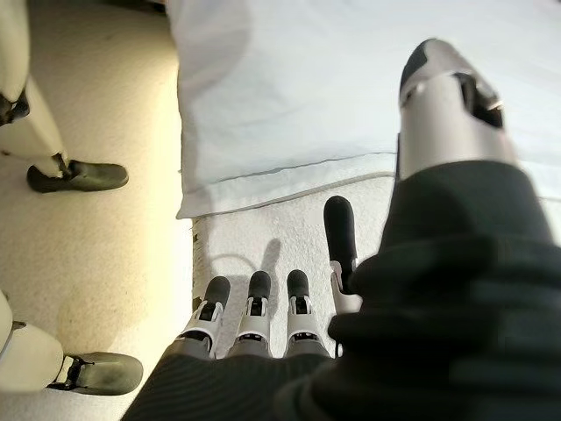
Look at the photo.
Which is farther away in this picture, pixel x=44, y=167 or pixel x=36, y=98? -> pixel x=44, y=167
Which is farther away in this picture, pixel x=48, y=165 or pixel x=83, y=386? -> pixel x=48, y=165
Which is farther away in this picture, pixel x=3, y=54 or pixel x=174, y=127? -> pixel x=174, y=127
What's the depth to pixel x=171, y=82 in millimeters? -> 740 millimeters
